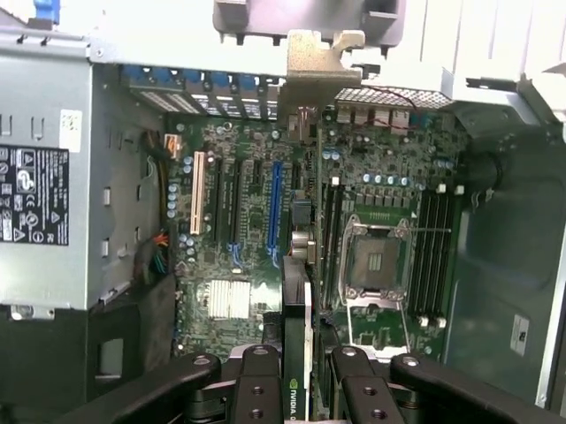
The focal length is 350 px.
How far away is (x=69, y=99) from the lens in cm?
21.9

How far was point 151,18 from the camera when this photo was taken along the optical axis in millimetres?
369

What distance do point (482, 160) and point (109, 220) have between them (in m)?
0.35

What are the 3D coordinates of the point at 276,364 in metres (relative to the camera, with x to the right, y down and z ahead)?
(-0.002, 0.042, 0.098)

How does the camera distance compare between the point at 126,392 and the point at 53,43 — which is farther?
the point at 53,43

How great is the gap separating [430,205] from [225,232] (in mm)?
225

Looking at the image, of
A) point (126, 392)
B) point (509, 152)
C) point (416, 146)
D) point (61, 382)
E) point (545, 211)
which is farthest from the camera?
point (416, 146)

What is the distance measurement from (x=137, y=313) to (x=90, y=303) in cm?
3.7

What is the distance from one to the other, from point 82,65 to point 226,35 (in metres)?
0.20

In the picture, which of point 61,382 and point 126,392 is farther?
point 61,382

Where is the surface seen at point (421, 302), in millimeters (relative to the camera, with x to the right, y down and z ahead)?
(156, 97, 389)

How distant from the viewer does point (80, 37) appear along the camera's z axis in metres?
0.22

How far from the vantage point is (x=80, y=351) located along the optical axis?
0.776 ft

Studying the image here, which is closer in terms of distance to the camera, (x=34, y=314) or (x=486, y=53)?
(x=34, y=314)

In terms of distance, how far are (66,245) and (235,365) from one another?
181 millimetres

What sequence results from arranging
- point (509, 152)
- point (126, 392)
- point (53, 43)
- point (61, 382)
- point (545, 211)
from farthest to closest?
point (509, 152) > point (545, 211) > point (61, 382) > point (53, 43) > point (126, 392)

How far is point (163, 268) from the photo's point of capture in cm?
35.2

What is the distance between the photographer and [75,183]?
0.23 meters

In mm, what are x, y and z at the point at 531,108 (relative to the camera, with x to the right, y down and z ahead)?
(174, -75, 240)

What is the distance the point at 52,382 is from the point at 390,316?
32.1cm

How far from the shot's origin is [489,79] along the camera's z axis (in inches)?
9.37

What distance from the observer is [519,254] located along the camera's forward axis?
0.28m

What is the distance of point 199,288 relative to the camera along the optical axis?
0.38 meters
